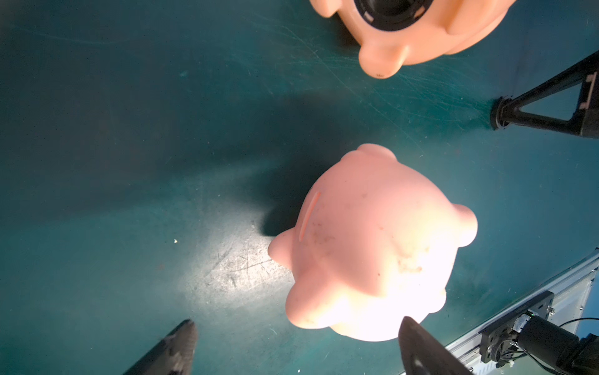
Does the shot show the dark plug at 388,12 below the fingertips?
no
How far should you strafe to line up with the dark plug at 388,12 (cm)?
right by 5.5cm
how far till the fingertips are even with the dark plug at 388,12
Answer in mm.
about 93mm
